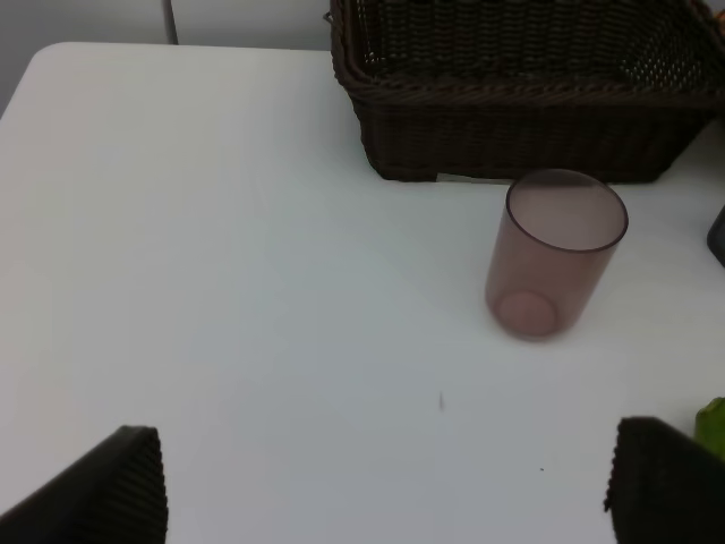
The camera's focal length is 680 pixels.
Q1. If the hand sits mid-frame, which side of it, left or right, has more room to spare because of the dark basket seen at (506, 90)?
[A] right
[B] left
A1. B

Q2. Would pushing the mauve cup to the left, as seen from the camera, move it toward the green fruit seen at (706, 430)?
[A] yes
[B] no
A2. B

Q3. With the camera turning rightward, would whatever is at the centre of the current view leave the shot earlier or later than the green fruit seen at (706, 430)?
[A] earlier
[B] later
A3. A

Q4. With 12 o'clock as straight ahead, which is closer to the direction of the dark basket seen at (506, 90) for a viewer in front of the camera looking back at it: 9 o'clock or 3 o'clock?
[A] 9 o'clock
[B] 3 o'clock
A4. A

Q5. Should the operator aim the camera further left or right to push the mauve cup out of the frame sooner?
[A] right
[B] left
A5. B

